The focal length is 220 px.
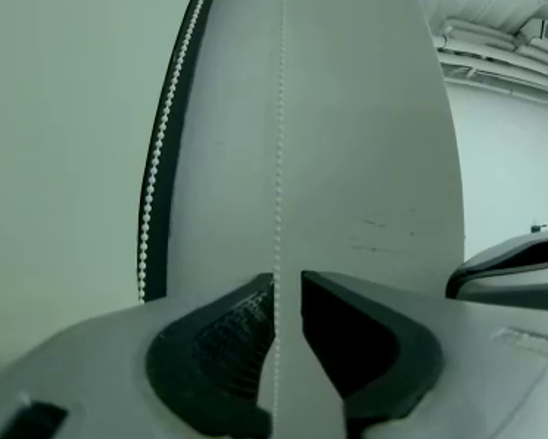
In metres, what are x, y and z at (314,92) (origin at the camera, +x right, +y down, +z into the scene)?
(0.032, -0.097, 0.151)

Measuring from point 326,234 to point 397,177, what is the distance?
6.6cm

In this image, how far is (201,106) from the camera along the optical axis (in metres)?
0.16

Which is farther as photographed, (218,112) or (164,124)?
(218,112)

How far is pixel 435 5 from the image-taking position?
3.062ft

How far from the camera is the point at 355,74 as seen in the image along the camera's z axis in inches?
5.79

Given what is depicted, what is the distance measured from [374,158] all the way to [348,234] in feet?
0.19

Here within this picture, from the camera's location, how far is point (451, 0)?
2.776 ft

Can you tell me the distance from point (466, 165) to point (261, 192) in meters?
2.15

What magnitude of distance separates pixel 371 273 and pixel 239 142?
0.13 m

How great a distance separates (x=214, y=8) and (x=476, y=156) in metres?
2.27

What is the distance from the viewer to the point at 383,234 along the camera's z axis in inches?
5.82

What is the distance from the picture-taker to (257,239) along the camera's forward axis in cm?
15.6

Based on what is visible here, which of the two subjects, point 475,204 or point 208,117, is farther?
point 475,204

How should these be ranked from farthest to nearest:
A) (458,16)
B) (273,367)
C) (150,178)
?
(458,16)
(273,367)
(150,178)

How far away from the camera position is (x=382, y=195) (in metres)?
0.15

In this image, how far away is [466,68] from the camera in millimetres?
1237

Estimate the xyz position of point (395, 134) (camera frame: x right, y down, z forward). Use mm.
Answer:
(92, -61, 145)

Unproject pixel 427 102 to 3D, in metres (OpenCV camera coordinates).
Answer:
(0.127, -0.090, 0.141)

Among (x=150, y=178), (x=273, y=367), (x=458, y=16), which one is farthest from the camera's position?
(x=458, y=16)

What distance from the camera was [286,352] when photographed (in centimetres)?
15.9

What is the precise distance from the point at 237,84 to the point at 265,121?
0.138 feet

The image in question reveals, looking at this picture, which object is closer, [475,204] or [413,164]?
[413,164]
